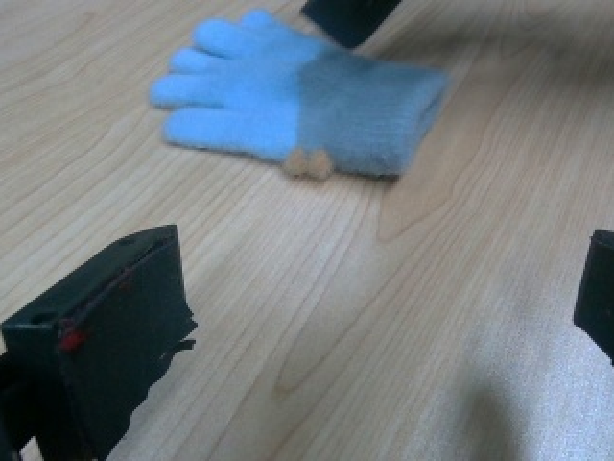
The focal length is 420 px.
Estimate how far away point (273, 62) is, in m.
0.183
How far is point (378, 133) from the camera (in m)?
0.150
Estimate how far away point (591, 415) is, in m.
0.110
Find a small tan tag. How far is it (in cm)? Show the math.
Position in the image: (300, 166)
Opposite edges: (285, 162), (332, 166)
Span in the image = √((332 − 285)² + (166 − 162)²) = 47 px
Real span ≈ 1.9 cm
Depth = focal length × real span / span in the image = 420 × 1.9 / 47 = 17.0 cm
